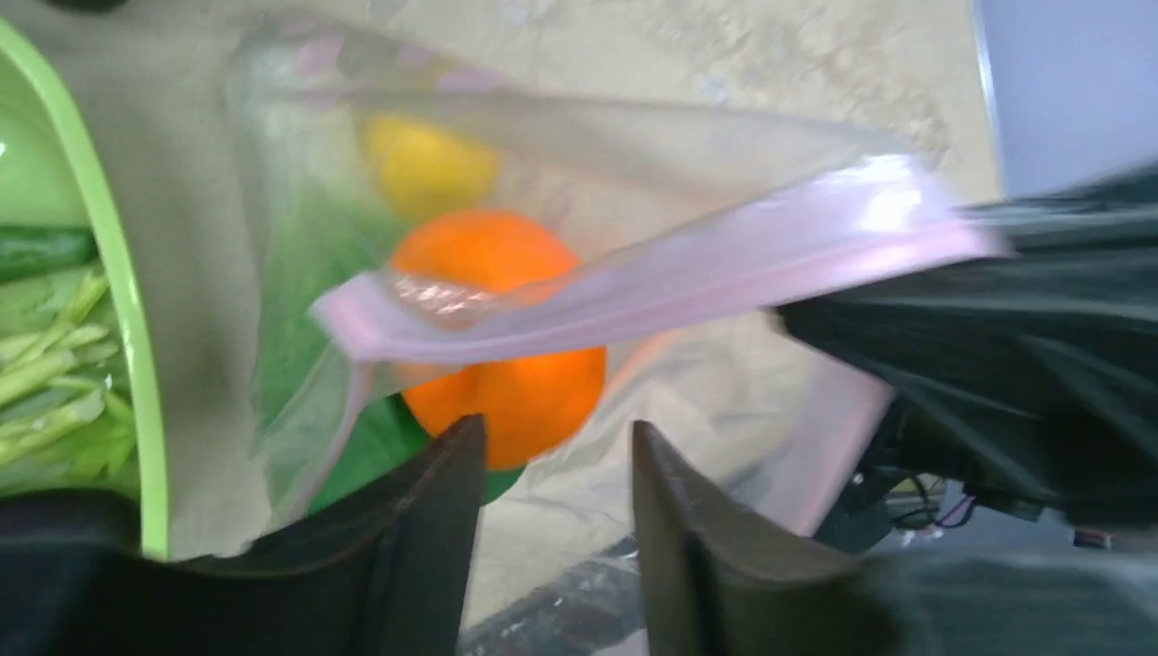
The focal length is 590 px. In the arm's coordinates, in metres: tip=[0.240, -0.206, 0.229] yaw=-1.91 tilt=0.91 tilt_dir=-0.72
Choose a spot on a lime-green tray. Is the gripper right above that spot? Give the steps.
Lime-green tray: at (53, 187)
Going straight down, the gripper lands at: (521, 412)
Offset right in the picture ≈ -0.161 m
Offset up in the picture ≈ 0.085 m
Picture right, in the arm's axes = (cos(yaw), sin(yaw)) = (cos(-1.91), sin(-1.91)) = (-0.333, -0.943)
Picture up, in the arm's axes = (-sin(yaw), cos(yaw)) = (0.943, -0.333)
Move = offset right · picture right + offset up · picture up = -0.161 · (-0.333, -0.943) + 0.085 · (0.943, -0.333) = (0.134, 0.124) m
New position = tip + move = (0.240, -0.206) + (0.134, 0.124) = (0.374, -0.082) m
Distance to move = √(0.134² + 0.124²) = 0.183 m
Lined up (within 0.02 m)? 0.183 ≥ 0.02, so no
